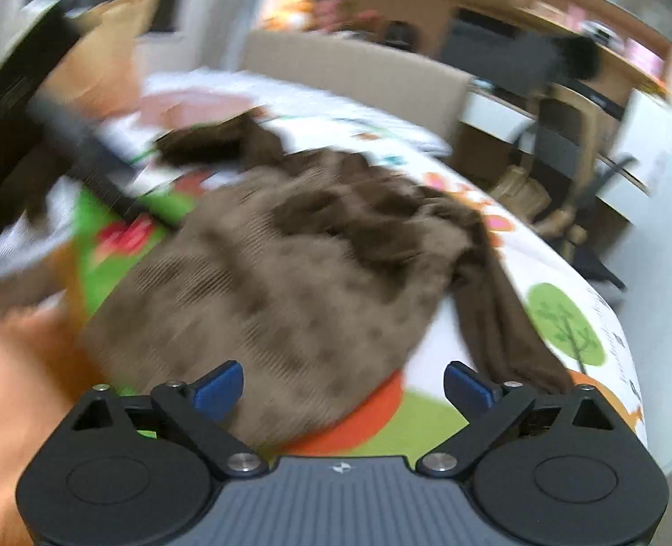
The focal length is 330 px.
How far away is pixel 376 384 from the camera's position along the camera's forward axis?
200 mm

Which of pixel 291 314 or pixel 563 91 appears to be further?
pixel 563 91

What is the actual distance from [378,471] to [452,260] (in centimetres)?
26.3

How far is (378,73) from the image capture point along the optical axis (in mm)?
1342

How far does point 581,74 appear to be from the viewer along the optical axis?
25.03 inches

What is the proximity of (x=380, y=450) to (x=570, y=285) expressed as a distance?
0.438 meters

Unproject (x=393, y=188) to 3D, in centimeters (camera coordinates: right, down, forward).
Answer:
(6.5, -9.7, 37.1)

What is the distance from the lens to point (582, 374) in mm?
267

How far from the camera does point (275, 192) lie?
322 millimetres

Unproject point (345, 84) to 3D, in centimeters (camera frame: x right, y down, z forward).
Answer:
(4.2, -92.1, 144.6)

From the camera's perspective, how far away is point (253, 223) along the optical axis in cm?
25.3

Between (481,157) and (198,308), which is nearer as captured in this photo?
(198,308)

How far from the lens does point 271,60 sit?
1.629 m

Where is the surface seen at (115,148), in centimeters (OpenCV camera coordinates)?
(-19.3, -11.1, 23.1)

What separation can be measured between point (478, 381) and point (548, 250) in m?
0.504

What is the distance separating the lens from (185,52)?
208.3 centimetres

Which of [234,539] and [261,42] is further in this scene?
[261,42]

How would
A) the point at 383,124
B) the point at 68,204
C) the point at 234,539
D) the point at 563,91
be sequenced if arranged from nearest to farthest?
1. the point at 234,539
2. the point at 68,204
3. the point at 563,91
4. the point at 383,124

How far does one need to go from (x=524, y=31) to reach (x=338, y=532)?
2.009 metres

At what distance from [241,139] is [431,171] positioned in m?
0.345

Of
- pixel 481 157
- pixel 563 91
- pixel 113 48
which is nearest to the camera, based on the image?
pixel 113 48

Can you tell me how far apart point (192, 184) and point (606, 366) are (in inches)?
21.94

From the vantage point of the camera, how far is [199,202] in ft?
1.007
